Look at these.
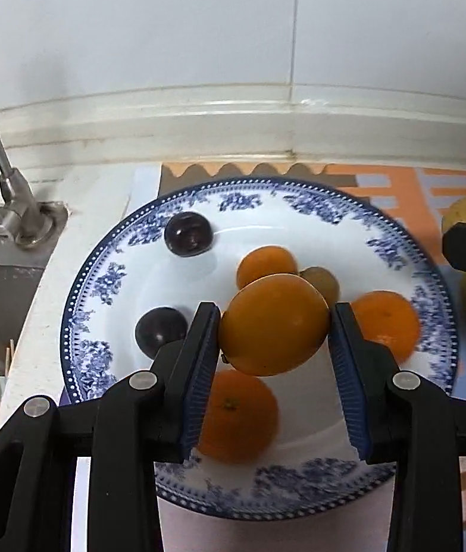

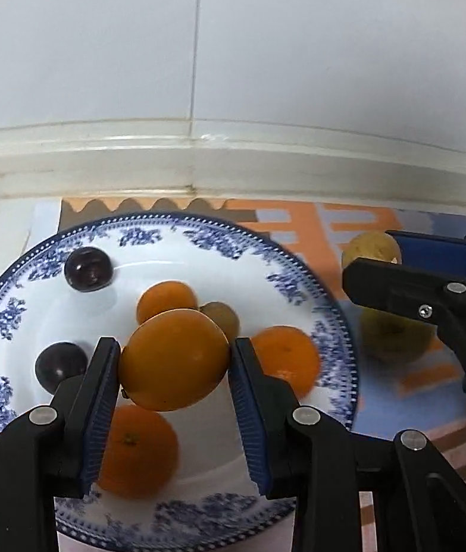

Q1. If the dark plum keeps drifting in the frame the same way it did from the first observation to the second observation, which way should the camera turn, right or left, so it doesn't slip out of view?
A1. Left

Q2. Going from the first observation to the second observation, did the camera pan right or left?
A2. Right

